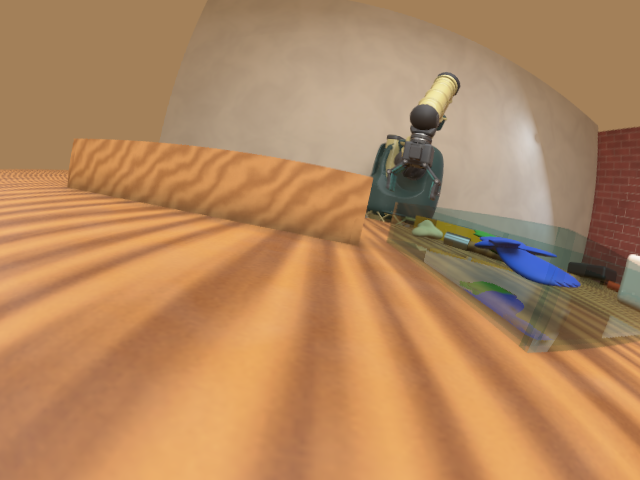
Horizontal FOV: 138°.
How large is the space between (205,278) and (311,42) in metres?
2.303

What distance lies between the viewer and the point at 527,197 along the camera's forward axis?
1.969 m

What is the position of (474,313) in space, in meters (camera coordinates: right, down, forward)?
(0.108, 0.051, 0.159)

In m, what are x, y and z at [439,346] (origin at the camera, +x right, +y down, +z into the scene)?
(0.055, 0.049, 0.108)

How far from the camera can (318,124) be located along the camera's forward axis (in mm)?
1881

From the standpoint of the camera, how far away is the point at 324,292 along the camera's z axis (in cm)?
15.2

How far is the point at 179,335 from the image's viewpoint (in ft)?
0.256

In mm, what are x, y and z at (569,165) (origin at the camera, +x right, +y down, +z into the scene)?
(2724, -813, 1901)

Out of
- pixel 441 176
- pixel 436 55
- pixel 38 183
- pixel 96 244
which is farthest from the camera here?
pixel 436 55

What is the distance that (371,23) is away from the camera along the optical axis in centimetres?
171.3

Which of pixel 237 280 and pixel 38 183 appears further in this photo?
pixel 38 183

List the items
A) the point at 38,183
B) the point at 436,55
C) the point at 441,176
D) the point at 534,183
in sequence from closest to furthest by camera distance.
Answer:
1. the point at 38,183
2. the point at 441,176
3. the point at 436,55
4. the point at 534,183

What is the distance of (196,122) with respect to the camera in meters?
1.863

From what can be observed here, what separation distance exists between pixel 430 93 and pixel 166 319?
2.953ft

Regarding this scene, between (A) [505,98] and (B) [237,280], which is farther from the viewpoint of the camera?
(A) [505,98]

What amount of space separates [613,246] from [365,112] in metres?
3.071

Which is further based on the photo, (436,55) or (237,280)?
(436,55)

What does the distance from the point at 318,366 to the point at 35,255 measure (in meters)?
0.160

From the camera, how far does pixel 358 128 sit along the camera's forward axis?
6.189ft

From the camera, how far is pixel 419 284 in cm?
21.1

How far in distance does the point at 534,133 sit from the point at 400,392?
2955 mm

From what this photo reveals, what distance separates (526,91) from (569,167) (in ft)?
3.164

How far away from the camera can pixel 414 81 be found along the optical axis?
1811mm
